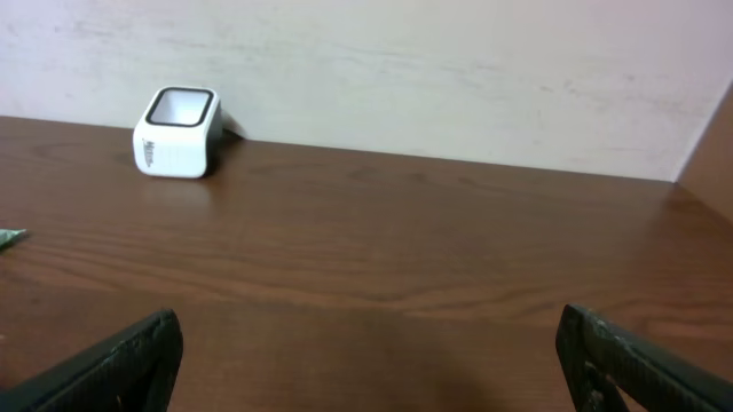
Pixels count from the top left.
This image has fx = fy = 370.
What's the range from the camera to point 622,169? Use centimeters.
It's about 63.0 centimeters away.
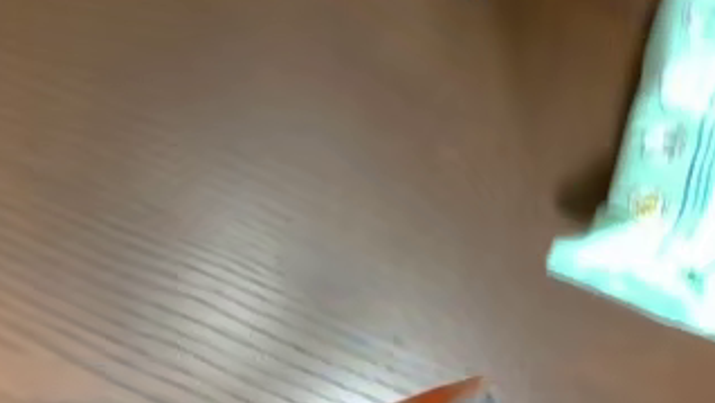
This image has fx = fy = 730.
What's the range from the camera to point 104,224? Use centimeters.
It's about 26.6 centimeters away.
